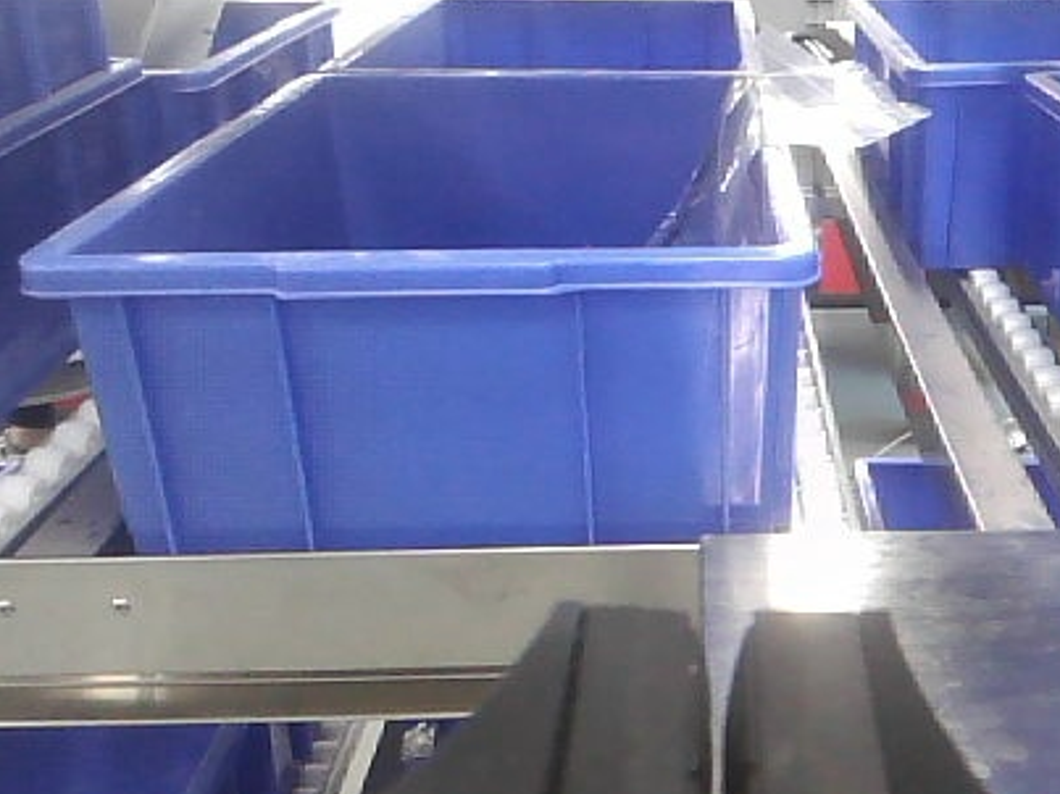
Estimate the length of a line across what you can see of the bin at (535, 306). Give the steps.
True span ≈ 31.4 cm
Endpoints: (78, 316), (801, 301)
Apparent span = √((801 − 78)² + (316 − 301)²) = 723 px
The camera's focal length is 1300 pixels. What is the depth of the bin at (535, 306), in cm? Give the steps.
Distance from the camera = focal length × true span ÷ apparent span = 1300 × 31.4 ÷ 723 = 56.5 cm
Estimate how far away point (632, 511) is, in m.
0.614
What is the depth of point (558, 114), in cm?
96.0
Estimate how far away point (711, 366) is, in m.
0.585
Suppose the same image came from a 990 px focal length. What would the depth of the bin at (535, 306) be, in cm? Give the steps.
Distance from the camera = focal length × true span ÷ apparent span = 990 × 31.4 ÷ 723 = 43.0 cm
